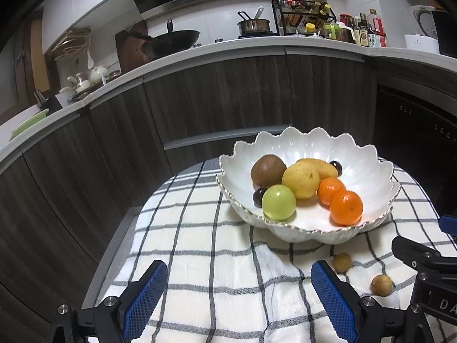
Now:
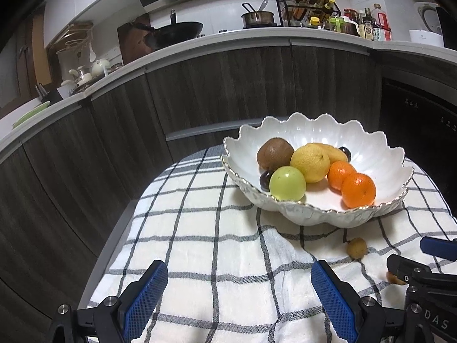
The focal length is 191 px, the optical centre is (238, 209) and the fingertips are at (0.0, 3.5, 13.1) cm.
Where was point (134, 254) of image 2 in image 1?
[137, 267]
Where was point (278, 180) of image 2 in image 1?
[269, 198]
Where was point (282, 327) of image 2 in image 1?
[271, 333]
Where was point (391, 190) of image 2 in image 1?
[378, 205]
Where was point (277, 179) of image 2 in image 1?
[268, 198]
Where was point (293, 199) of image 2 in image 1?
[283, 218]
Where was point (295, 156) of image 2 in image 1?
[286, 174]
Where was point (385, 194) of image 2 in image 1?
[372, 208]
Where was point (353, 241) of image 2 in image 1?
[339, 256]
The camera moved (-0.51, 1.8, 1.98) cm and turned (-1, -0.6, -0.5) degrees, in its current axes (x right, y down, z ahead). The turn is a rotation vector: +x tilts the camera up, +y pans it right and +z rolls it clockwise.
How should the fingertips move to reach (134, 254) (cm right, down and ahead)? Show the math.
Match in image 1: (137, 267)
Lens distortion: too large to triangulate
Depth ≈ 22.7 cm
Right of the camera ≈ -14.2 cm
Down from the camera ≈ 6.0 cm
From the fingertips = (right, down, depth) - fingertips = (-14.2, 6.0, 22.7) - (0.0, 3.5, 13.1) = (-14.2, 2.5, 9.6) cm
Would closing now pinch that exact spot? no
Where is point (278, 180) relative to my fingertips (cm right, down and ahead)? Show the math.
Match in image 1: (269, 198)
Lens distortion: too large to triangulate
Depth ≈ 22.9 cm
Right of the camera ≈ 4.9 cm
Down from the camera ≈ -3.7 cm
From the fingertips = (right, down, depth) - fingertips = (4.9, -3.7, 22.9) - (0.0, 3.5, 13.1) = (4.9, -7.2, 9.8) cm
Would closing now pinch that exact spot? no
